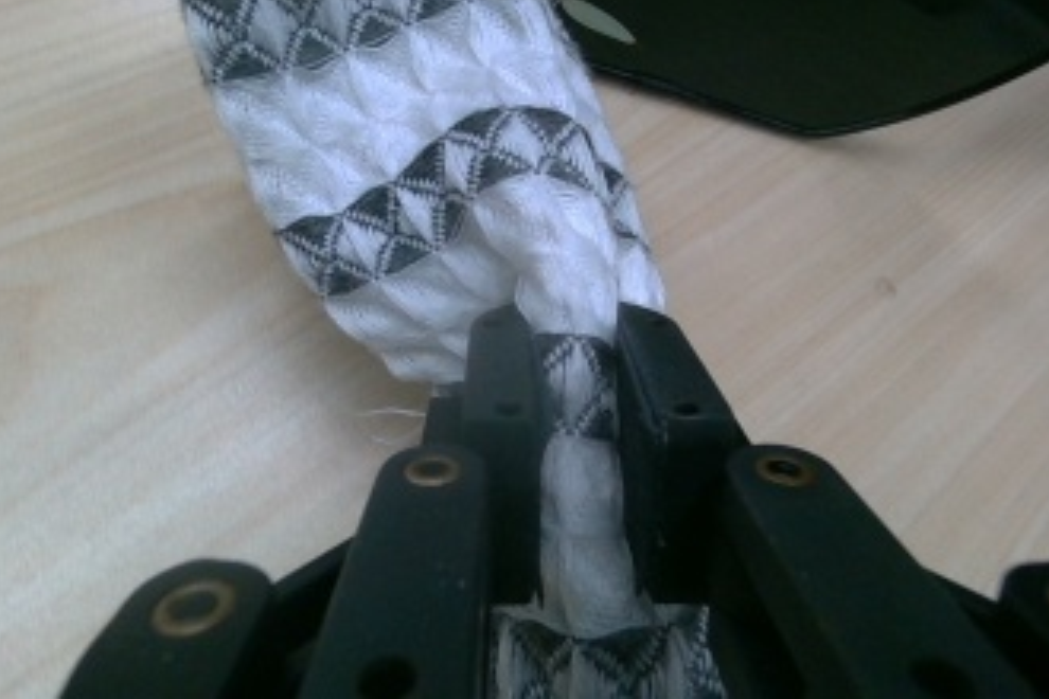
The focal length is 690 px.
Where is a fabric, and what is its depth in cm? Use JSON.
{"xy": [395, 77], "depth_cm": 9.2}
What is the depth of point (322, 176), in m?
0.09
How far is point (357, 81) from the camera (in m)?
0.09
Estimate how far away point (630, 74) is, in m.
0.18
